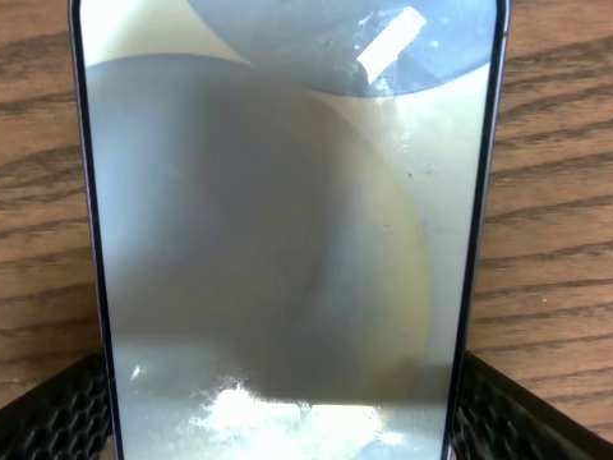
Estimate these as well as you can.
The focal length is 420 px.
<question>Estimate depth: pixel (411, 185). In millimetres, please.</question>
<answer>Approx. 85 millimetres</answer>
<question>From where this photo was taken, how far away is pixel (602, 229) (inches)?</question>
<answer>Approx. 3.7 inches</answer>
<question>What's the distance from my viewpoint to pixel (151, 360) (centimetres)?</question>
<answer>Approx. 8.9 centimetres</answer>
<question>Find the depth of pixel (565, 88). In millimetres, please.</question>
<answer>Approx. 86 millimetres</answer>
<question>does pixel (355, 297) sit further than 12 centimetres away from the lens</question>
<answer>No</answer>
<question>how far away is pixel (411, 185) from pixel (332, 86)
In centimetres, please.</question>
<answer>Approx. 2.5 centimetres</answer>
